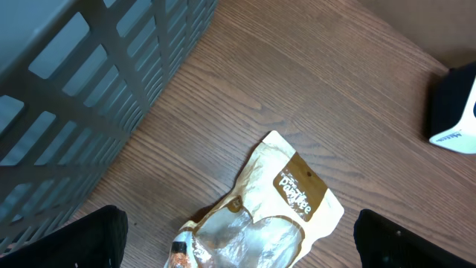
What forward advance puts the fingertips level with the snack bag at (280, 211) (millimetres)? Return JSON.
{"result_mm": 152}
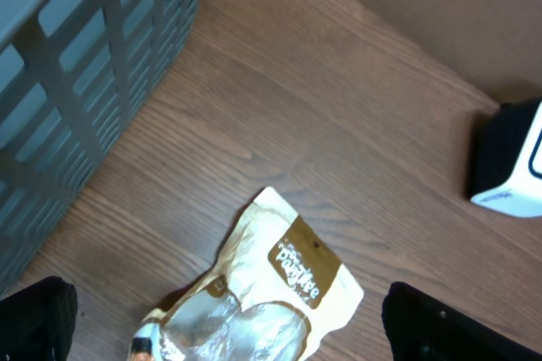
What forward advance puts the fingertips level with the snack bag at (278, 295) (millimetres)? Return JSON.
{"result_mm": 150}
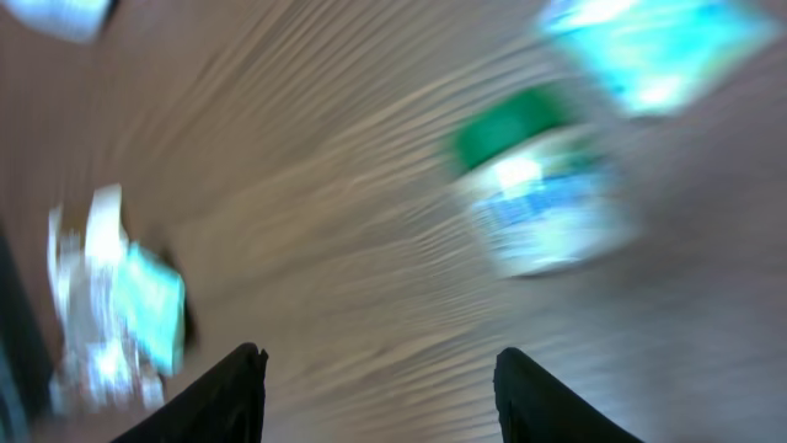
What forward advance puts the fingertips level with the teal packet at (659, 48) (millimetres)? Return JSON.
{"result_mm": 153}
